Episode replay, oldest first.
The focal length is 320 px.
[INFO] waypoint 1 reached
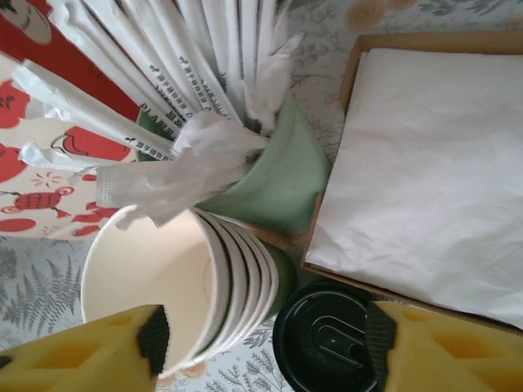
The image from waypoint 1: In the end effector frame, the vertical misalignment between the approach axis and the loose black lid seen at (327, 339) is 14.9 centimeters down.
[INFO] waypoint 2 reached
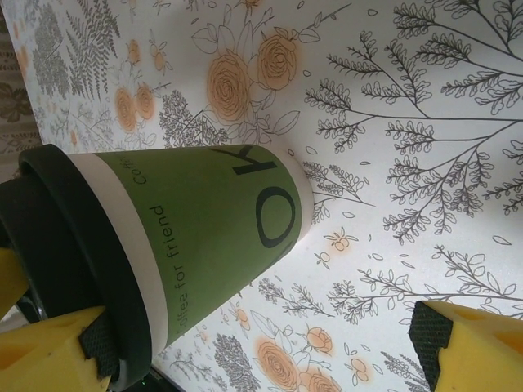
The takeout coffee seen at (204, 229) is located 3.7 centimeters from the end effector's fingertips.
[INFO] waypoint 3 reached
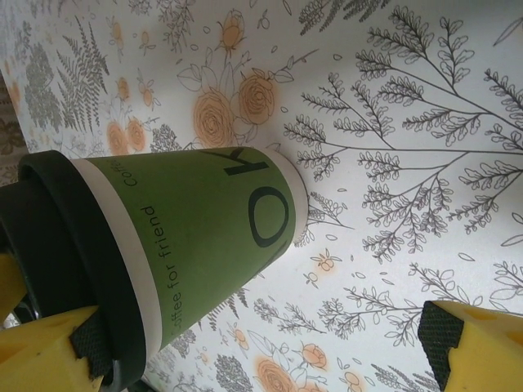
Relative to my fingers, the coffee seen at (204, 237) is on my left.
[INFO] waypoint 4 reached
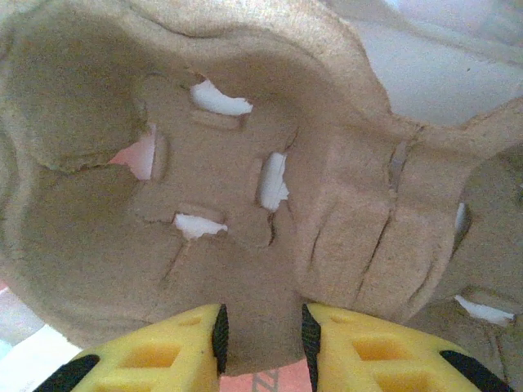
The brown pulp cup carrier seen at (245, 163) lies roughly 5.3 centimeters from the fingertips.
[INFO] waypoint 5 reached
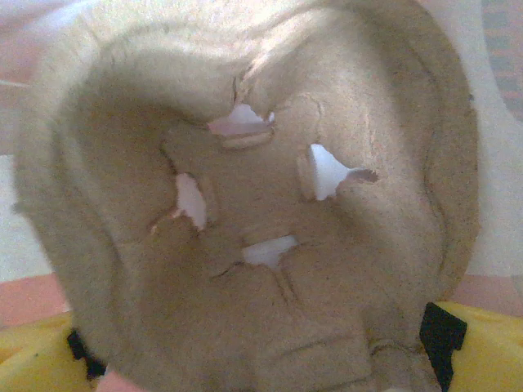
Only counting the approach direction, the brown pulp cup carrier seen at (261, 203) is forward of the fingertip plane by 3.6 centimeters.
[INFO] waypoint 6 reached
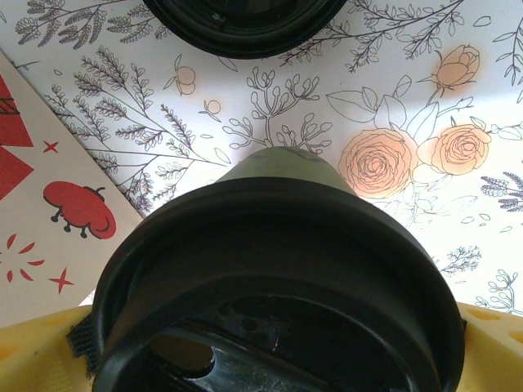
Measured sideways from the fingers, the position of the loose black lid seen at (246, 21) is 0.8 centimeters to the left.
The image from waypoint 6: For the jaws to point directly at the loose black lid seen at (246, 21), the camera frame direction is up.
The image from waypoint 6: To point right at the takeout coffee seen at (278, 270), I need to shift 0.1 centimeters to the right and 3.7 centimeters up.
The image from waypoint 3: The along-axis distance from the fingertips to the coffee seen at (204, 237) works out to 2.7 centimeters.
